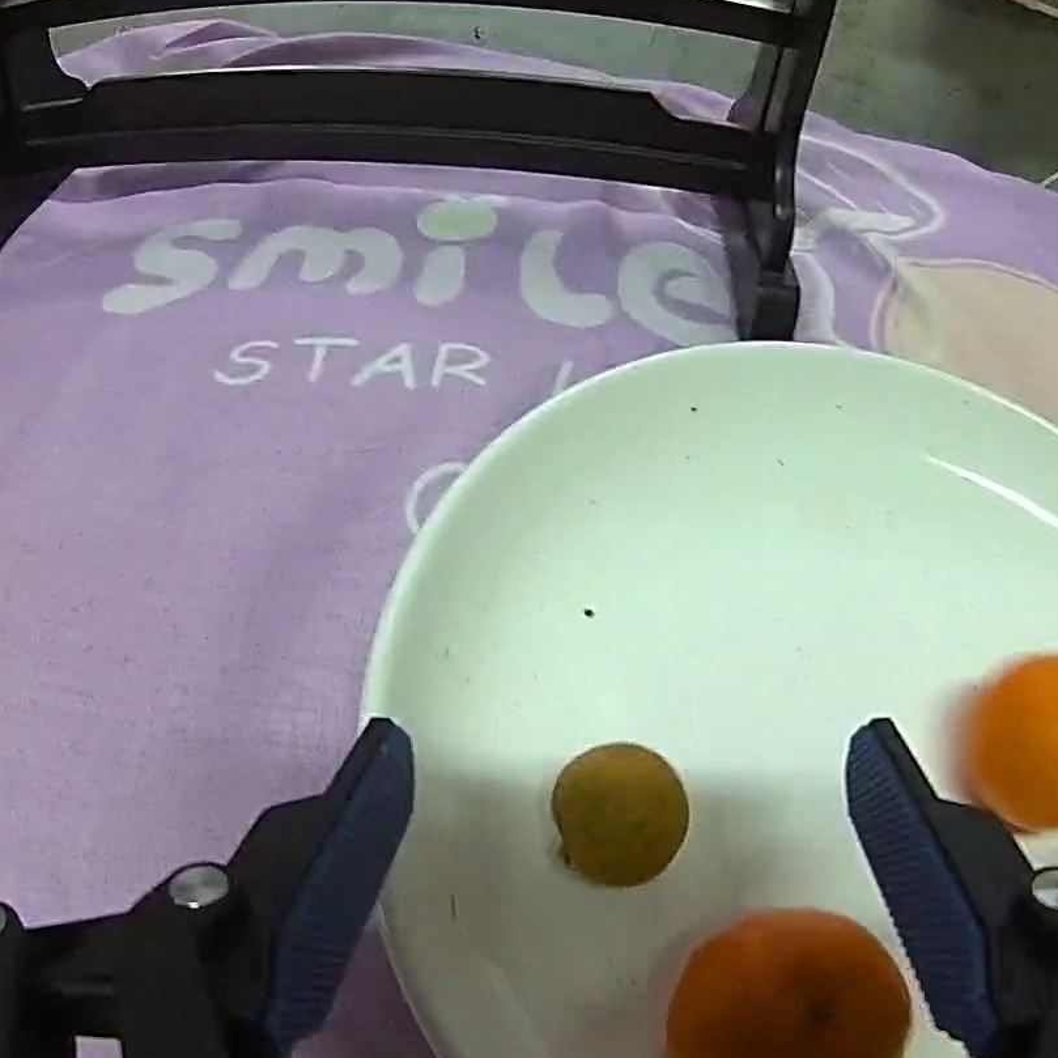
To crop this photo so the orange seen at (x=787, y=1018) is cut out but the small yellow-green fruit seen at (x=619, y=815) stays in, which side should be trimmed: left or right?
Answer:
Right
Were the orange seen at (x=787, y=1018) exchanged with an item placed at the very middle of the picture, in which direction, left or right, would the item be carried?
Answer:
Right
